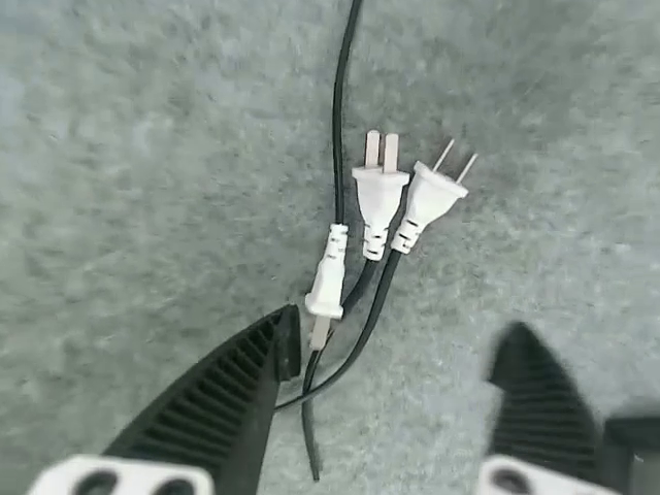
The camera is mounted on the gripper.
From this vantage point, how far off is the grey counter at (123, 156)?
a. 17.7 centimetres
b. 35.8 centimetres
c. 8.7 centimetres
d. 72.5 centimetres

a. 17.7 centimetres

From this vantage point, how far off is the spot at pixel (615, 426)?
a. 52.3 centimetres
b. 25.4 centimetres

b. 25.4 centimetres

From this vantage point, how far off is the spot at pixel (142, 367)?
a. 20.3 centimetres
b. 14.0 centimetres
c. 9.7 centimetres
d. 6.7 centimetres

a. 20.3 centimetres

